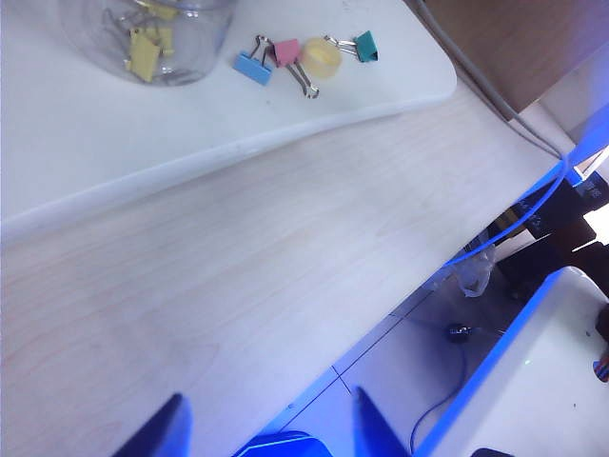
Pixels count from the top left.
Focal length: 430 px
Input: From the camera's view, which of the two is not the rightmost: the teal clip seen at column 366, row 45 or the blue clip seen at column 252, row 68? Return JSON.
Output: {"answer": "the blue clip"}
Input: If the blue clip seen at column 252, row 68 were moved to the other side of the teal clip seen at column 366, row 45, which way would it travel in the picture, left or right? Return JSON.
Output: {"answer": "right"}
